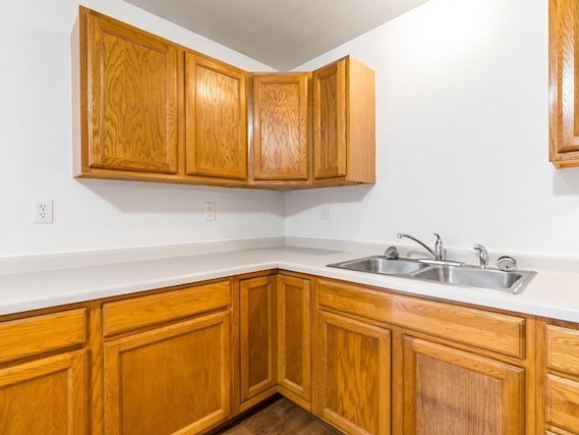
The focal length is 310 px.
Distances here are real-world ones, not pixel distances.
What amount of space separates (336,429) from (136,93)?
196 centimetres

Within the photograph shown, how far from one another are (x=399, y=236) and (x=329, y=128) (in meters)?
0.78

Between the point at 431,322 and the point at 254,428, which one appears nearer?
the point at 431,322

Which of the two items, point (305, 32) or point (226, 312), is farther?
point (305, 32)

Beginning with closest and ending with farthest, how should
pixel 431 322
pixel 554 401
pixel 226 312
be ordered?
pixel 554 401 → pixel 431 322 → pixel 226 312

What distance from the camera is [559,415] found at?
3.01 ft

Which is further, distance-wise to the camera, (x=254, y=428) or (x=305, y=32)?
(x=305, y=32)

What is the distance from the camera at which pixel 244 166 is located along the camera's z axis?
2.03m

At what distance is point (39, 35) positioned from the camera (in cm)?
157

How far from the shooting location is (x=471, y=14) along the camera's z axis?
1608mm

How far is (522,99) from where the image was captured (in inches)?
56.9

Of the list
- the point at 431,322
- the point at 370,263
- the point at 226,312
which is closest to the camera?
the point at 431,322

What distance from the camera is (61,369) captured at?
45.5 inches

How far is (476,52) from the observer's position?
159 centimetres

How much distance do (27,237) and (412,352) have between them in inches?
72.0

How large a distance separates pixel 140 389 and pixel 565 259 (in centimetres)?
193

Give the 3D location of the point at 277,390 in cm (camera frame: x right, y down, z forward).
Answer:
(-7, 103, 186)

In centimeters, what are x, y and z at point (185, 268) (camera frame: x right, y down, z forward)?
(-53, 26, 162)

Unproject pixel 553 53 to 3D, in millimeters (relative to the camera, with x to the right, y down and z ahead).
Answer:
(979, -608, 1116)

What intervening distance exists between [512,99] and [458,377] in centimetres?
130

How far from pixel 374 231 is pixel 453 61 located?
1072mm

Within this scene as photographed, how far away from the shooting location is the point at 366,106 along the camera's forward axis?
77.0 inches

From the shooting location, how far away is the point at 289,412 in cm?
181
